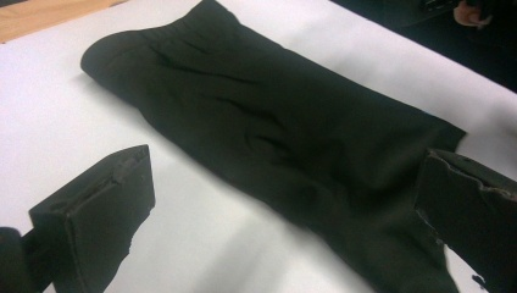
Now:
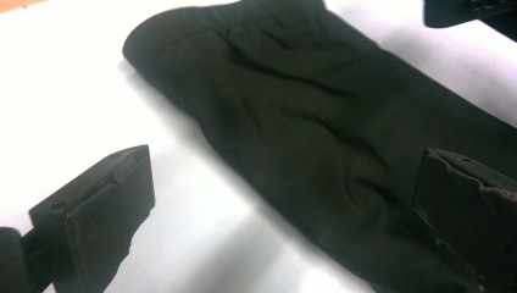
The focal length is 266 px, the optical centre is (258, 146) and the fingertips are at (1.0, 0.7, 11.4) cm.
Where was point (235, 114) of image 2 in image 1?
[164, 100]
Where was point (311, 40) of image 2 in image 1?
[226, 47]
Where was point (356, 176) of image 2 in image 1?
[256, 134]
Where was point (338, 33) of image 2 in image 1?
[249, 40]
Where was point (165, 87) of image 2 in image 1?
[113, 86]
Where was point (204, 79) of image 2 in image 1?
[140, 78]
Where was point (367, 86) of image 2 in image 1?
[270, 75]
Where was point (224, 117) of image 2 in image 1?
[157, 103]
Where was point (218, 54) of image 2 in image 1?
[150, 60]
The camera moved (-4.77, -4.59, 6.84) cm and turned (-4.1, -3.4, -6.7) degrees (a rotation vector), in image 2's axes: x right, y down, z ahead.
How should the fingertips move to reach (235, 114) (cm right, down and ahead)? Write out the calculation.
Match in image 1: (164, 100)
Lens distortion: small
Without the rotation = (164, 100) rotated by (4.1, 3.4, 6.7) degrees = (187, 71)
Shift in x = 187 - 235 = -48 px
Pixels from centre = 187 - 258 = -71 px
Depth = (focal length * move right - pixels from centre * move ahead) / shift = (266 * (-4.77) - (-71) * 6.84) / (-48) = (-1268.82 - (-485.64)) / (-48) = -783.18 / (-48) = 16.3 cm
Right of the camera = (x - centre x) * depth / focal length = (235 - 258) * 16.3 / 266 = -1.4 cm
Down from the camera = (y - centre y) * depth / focal length = (114 - 146) * 16.3 / 266 = -2.0 cm
From the fingertips = (right, down, depth) - fingertips = (-1.4, -2.0, 16.3) - (1.0, 0.7, 11.4) = (-2.4, -2.7, 4.9) cm
Between the fingers? no
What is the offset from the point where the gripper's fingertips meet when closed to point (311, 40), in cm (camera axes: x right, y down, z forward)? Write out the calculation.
Match in image 1: (226, 47)
Lens distortion: small
Without the rotation = (226, 47) rotated by (4.1, 3.4, 6.7) degrees = (254, 23)
Shift in x = 254 - 311 = -57 px
Pixels from centre = 254 - 258 = -4 px
Depth = (focal length * move right - pixels from centre * move ahead) / shift = (266 * (-4.77) - (-4) * 6.84) / (-57) = (-1268.82 - (-27.36)) / (-57) = -1241.46 / (-57) = 21.8 cm
Right of the camera = (x - centre x) * depth / focal length = (311 - 258) * 21.8 / 266 = 4.3 cm
Down from the camera = (y - centre y) * depth / focal length = (40 - 146) * 21.8 / 266 = -8.7 cm
From the fingertips = (right, down, depth) - fingertips = (4.3, -8.7, 21.8) - (1.0, 0.7, 11.4) = (3.3, -9.4, 10.4) cm
Between the fingers? no
